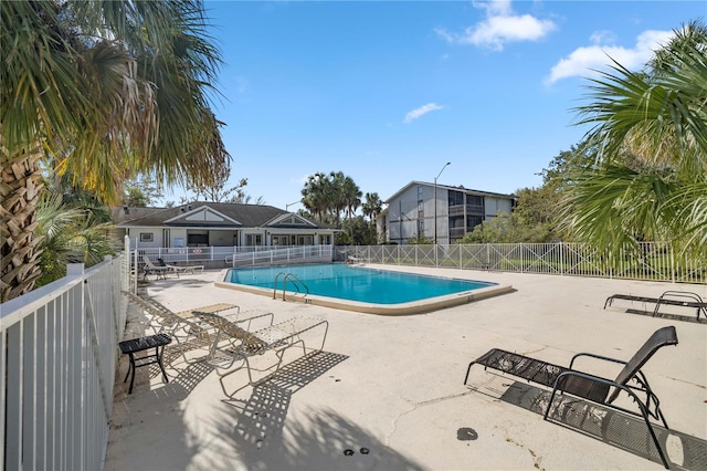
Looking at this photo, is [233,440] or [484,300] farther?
[484,300]

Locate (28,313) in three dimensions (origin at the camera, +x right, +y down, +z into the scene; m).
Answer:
(-1.14, 0.27, 1.19)

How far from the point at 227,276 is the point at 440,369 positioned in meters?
14.7

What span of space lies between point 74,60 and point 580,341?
7.59m

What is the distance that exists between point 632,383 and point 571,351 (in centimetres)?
104

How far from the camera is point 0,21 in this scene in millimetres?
2020

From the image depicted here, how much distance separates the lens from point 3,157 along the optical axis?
3.16 metres

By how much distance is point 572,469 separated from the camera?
2631 mm

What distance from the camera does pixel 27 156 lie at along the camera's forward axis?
3.22m

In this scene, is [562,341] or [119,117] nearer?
[119,117]

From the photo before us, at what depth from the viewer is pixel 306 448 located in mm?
2941

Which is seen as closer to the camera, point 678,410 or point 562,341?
point 678,410

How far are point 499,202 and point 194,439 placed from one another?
130 feet

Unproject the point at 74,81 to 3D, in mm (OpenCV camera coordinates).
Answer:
(-2053, -1134, 2490)

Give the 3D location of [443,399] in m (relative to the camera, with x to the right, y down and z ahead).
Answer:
(1.00, 1.81, 3.74)

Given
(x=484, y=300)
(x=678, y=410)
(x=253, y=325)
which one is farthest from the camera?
(x=484, y=300)

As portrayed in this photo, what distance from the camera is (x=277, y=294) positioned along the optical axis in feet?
34.5

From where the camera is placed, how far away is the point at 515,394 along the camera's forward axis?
3.87 m

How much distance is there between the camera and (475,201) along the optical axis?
3550 cm

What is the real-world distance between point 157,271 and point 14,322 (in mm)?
19117

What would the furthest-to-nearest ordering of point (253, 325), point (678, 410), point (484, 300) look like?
point (484, 300) → point (253, 325) → point (678, 410)

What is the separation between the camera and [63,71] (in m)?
2.39

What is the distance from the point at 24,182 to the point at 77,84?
1.60 meters
